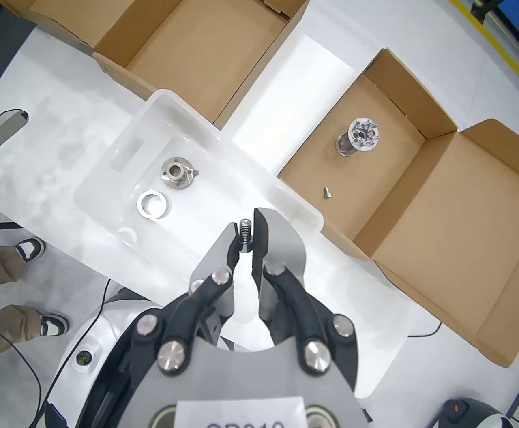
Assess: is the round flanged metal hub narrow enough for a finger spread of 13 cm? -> Yes.
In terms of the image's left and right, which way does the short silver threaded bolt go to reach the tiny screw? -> Right.
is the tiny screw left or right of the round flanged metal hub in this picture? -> Right.
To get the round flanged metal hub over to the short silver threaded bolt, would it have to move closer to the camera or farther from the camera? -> Closer.
